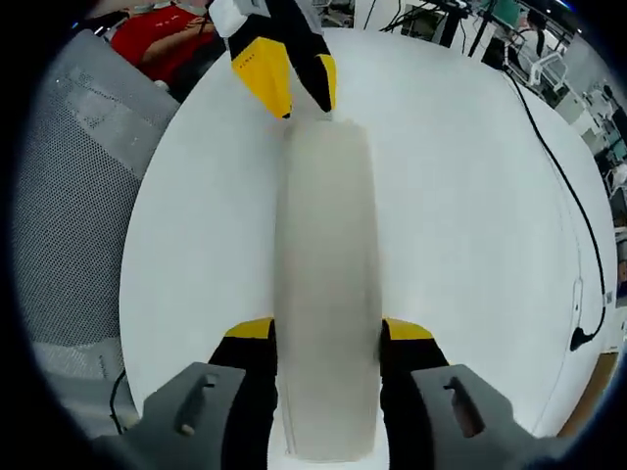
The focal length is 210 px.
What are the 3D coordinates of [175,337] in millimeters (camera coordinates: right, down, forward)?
(-126, 92, 124)

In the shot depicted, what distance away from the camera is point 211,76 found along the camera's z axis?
22.1 centimetres

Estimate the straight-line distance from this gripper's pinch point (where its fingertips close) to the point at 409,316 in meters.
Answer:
0.047

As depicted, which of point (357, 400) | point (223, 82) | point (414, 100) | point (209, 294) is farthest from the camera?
point (223, 82)

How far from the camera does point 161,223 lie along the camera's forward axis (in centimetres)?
15.4

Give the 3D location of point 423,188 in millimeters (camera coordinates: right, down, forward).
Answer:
(79, -33, 150)

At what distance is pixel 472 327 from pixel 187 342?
228 mm

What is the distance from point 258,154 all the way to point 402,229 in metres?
0.133

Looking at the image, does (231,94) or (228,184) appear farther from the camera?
(231,94)

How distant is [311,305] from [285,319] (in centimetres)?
1.6

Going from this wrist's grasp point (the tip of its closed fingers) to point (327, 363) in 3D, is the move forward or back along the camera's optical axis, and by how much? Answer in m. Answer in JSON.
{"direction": "back", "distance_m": 0.037}

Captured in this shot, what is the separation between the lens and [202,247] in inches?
5.70

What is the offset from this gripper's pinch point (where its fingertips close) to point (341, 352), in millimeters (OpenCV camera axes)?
(-3, 8, -35)

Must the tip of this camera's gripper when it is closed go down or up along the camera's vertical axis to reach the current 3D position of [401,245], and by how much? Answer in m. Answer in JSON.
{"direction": "up", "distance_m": 0.044}

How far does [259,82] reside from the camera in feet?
0.264

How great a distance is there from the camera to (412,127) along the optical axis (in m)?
0.169

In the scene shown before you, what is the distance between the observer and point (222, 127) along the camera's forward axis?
18.0 centimetres

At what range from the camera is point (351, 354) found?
0.092m

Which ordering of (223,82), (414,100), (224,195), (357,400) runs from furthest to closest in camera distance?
(223,82), (414,100), (224,195), (357,400)

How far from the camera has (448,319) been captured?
4.79 inches

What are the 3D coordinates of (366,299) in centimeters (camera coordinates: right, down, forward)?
(2.2, 3.7, 10.2)

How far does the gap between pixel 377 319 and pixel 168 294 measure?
16.6 centimetres

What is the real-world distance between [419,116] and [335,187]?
141 millimetres

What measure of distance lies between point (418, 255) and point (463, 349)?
8.8cm

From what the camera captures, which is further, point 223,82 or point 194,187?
point 223,82

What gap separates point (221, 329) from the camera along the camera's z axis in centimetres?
12.7

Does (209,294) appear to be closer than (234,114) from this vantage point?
Yes
